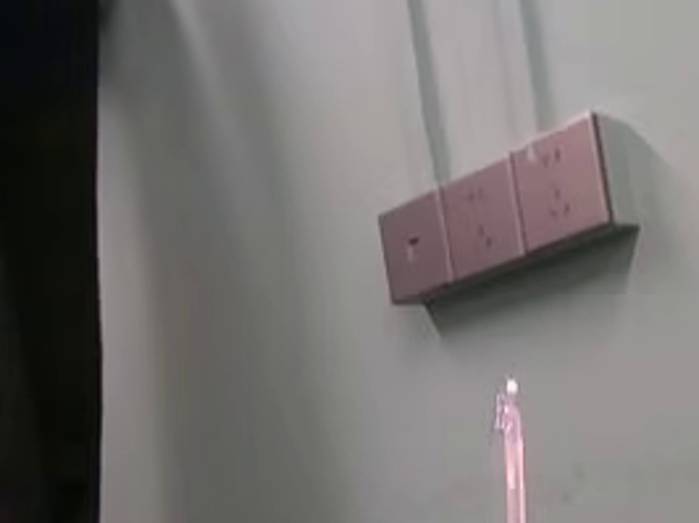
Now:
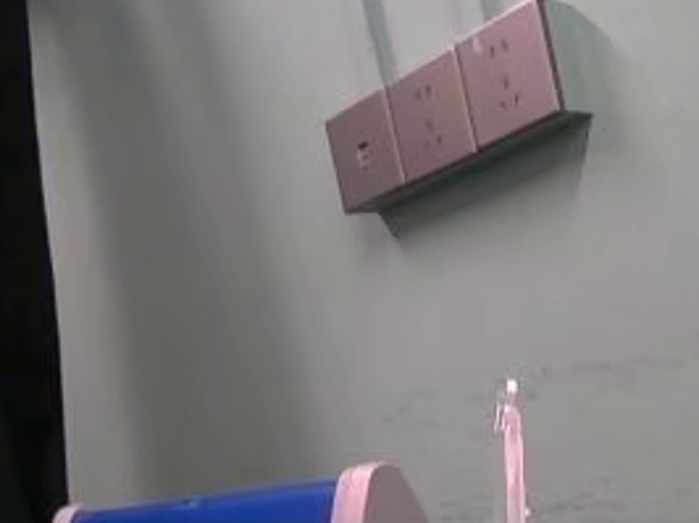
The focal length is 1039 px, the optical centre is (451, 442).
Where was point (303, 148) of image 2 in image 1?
[355, 239]
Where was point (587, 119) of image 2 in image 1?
[634, 231]
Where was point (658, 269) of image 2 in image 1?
[697, 379]
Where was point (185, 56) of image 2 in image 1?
[245, 143]
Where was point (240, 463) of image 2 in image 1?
out of view
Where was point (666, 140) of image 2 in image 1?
out of view
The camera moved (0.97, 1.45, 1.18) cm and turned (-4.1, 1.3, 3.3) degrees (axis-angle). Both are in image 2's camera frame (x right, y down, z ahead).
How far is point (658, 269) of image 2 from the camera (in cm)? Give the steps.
In image 1: (697, 379)
Lens distortion: small
Without the rotation = (697, 379) rotated by (4.1, -1.3, -3.3) degrees = (668, 291)
Parallax in y = 291 - 269 = 22 px
Pixels from centre = 291 - 442 = -151 px
Depth = (focal length · move down - pixels from centre · move ahead) / parallax = (1039 · 1.45 - (-151) · 1.18) / 22 = (1506.55 - (-178.18)) / 22 = 1684.73 / 22 = 76.6 cm
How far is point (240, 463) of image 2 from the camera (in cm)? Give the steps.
In image 1: out of view, so can't triangulate
Depth ≈ 118.5 cm
